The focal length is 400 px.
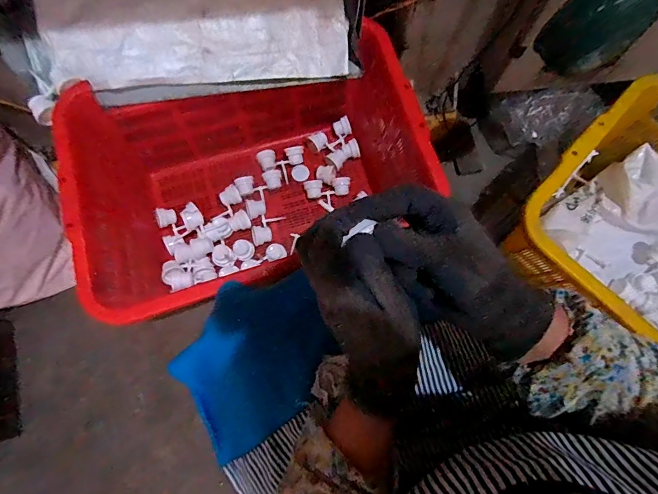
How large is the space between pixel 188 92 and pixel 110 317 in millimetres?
436

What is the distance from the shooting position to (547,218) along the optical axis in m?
0.93

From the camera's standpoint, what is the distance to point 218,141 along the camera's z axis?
94.0 cm

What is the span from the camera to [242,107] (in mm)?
915

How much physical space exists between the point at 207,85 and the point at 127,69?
0.15 metres

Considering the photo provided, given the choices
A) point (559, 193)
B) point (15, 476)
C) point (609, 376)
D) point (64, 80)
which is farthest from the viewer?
point (559, 193)

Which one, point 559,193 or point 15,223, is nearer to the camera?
point 15,223

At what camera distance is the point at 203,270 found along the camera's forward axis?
88.2 cm

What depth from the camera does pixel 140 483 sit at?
2.724 feet

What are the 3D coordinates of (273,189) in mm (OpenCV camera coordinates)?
(-133, -137, 940)

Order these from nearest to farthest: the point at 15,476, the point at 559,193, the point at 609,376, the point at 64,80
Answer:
1. the point at 609,376
2. the point at 64,80
3. the point at 15,476
4. the point at 559,193

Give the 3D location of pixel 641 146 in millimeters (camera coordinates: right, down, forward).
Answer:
(659, -213, 835)

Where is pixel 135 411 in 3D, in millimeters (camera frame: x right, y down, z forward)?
(-424, 358, 864)

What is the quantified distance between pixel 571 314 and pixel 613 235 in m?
0.79

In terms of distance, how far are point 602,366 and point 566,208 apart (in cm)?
72.2

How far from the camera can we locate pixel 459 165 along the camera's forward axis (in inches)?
39.79

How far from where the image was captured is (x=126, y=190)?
833 millimetres

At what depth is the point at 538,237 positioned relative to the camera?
2.170 feet

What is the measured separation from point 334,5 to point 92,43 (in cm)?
44.8

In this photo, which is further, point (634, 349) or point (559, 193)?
point (559, 193)

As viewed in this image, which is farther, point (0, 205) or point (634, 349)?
point (0, 205)

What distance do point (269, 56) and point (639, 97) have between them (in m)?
0.74

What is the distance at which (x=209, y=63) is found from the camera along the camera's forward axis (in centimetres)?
74.8
